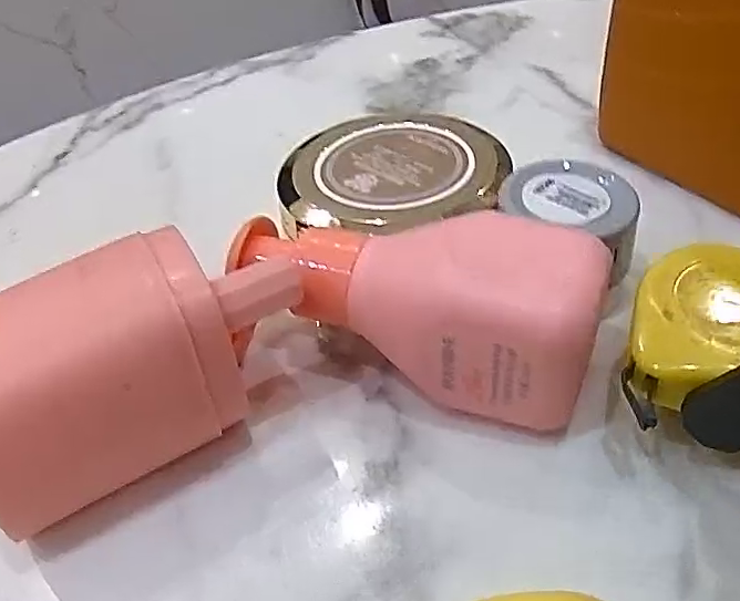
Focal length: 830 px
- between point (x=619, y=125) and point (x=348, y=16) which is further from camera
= point (x=348, y=16)
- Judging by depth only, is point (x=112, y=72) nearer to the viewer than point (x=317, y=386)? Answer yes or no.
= no
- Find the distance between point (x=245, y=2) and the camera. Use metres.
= 1.25
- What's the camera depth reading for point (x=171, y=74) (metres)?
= 1.28
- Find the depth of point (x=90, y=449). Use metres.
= 0.19
